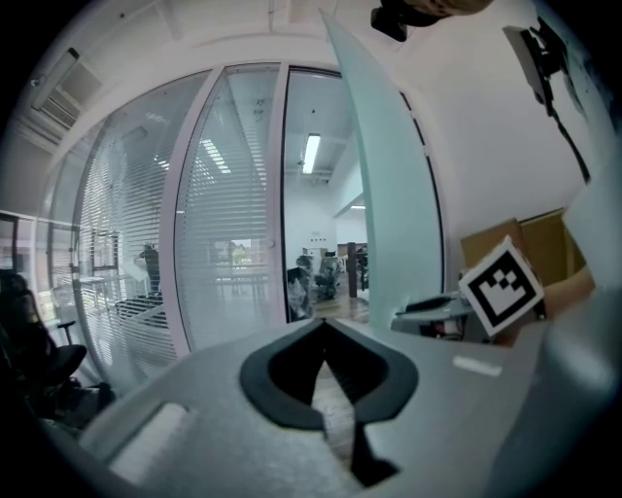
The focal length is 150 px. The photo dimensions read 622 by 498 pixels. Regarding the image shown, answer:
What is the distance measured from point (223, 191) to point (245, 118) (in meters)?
0.364

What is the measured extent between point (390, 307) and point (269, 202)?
0.667 metres

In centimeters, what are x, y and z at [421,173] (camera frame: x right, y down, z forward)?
(59.9, -41.5, 66.4)

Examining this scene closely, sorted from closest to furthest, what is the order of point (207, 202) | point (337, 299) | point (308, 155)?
point (207, 202)
point (308, 155)
point (337, 299)

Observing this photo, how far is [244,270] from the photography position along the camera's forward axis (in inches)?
18.85

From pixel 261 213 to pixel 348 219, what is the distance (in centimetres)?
372.8

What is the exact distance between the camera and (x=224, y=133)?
46.9 cm

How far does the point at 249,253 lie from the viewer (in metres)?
0.484

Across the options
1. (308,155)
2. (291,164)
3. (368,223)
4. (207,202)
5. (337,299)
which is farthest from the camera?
(291,164)

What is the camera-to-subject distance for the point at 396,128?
0.654m

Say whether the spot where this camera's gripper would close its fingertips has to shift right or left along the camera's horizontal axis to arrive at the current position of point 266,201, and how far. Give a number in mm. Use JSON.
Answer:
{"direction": "left", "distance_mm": 180}

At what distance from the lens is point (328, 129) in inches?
100.33

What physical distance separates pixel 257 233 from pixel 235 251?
0.098 metres

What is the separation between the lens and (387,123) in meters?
0.644

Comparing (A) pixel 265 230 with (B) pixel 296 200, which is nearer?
(A) pixel 265 230

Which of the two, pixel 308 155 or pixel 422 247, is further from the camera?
pixel 308 155

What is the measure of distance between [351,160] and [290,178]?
188.9cm

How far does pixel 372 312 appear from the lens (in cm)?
57.0

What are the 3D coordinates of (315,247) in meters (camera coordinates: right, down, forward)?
(0.021, 0.003, 3.982)

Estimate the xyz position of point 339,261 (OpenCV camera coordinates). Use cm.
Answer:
(63.4, 34.9, 365.7)

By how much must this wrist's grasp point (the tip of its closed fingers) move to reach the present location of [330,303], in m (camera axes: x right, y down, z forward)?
(0.315, 1.068, 2.669)

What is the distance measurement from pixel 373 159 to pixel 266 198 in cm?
52.7

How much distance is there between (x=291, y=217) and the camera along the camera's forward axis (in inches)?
153.69

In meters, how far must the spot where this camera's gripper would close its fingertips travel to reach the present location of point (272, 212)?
0.458

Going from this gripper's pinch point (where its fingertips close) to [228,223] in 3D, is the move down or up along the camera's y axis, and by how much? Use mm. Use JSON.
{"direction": "up", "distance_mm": 140}

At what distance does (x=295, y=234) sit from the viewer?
3900mm

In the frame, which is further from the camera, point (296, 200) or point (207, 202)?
point (296, 200)
